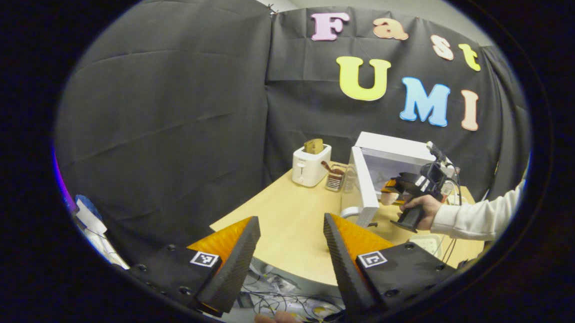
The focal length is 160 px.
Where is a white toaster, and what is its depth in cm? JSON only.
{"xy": [308, 171], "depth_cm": 70.7}
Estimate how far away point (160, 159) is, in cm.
52.2
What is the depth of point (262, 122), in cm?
108.1
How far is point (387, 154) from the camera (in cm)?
51.8
